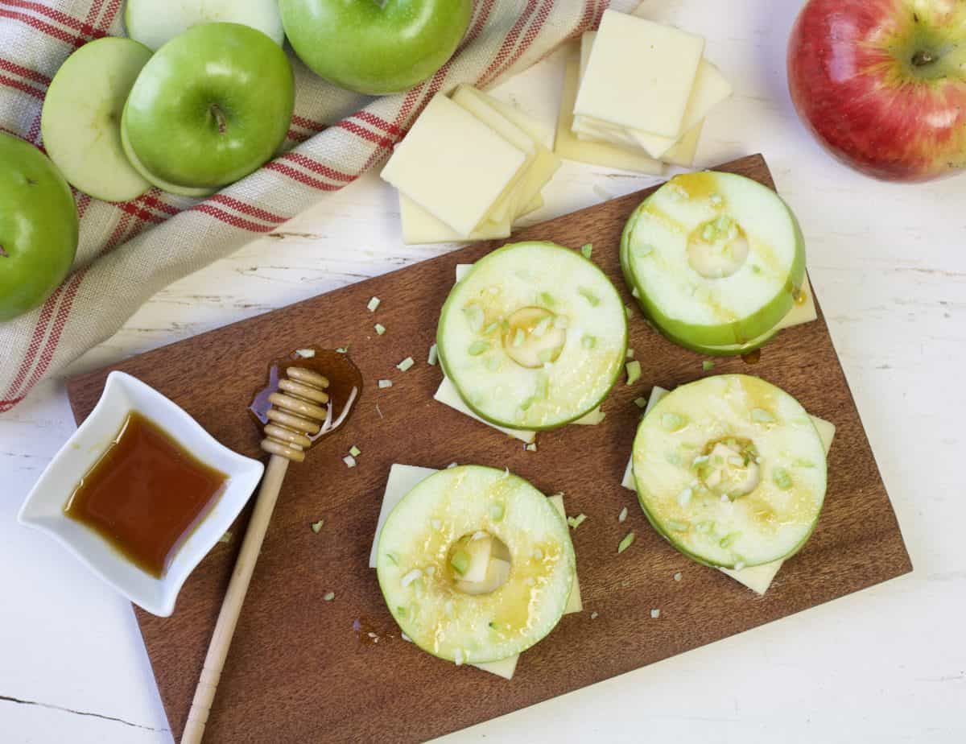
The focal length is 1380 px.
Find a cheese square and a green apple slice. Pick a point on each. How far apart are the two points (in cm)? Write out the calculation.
Cheese square: pixel (453, 165), depth ≈ 53.6 cm
Green apple slice: pixel (445, 564), depth ≈ 52.3 cm
Offset in the image plane ≈ 15.2 cm
Depth offset = 53.6 − 52.3 = 1.3 cm
Distance = √(offset in the image plane² + depth offset²) = √(15.2² + 1.3²) = 15.3 cm
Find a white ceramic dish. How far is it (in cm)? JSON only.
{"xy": [86, 457], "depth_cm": 51.3}
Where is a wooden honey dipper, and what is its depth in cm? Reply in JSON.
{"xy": [285, 448], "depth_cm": 53.2}
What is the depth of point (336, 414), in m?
0.547
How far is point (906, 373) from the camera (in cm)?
57.2
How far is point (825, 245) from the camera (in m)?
0.571
